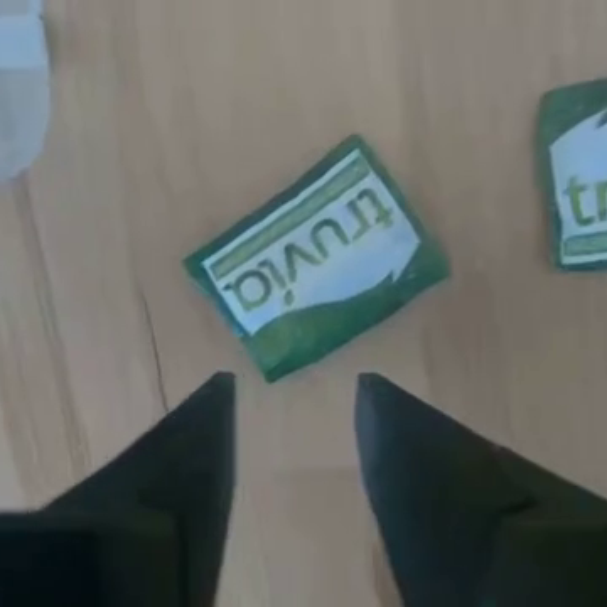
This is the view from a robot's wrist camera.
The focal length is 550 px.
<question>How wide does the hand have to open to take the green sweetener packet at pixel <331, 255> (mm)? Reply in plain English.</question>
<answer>The span of the green sweetener packet at pixel <331, 255> from edge to edge is 49 mm.</answer>
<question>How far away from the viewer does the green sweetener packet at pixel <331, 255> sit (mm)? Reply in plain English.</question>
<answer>The estimated depth of the green sweetener packet at pixel <331, 255> from the camera is 124 mm.</answer>
